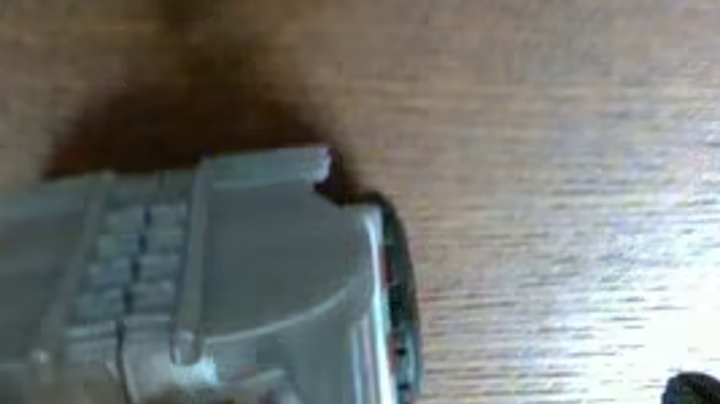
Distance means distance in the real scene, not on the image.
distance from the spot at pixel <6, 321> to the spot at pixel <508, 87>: 8.7 centimeters.
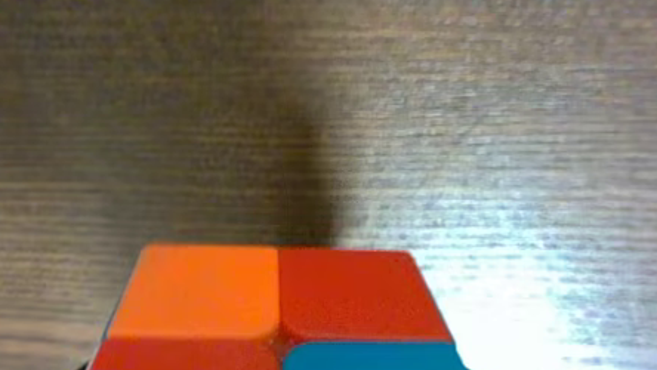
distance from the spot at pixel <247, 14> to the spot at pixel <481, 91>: 5.6 centimeters.
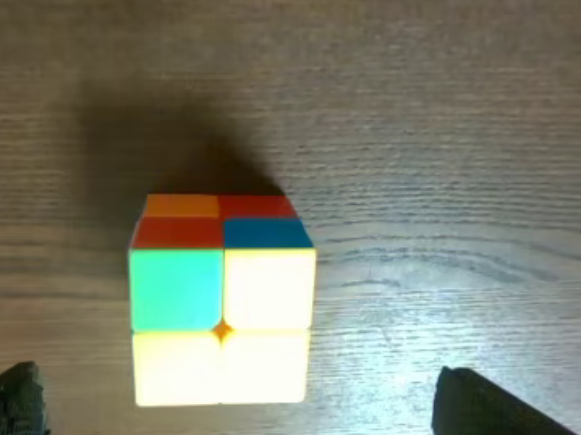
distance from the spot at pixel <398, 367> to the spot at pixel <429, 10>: 13.8 centimeters.
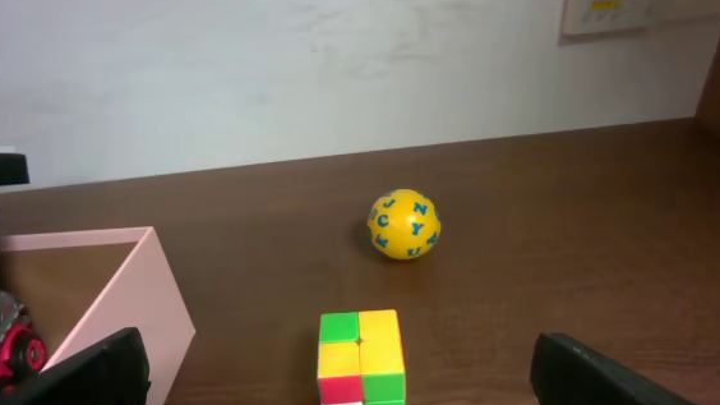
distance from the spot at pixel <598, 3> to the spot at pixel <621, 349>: 46.5 centimeters.
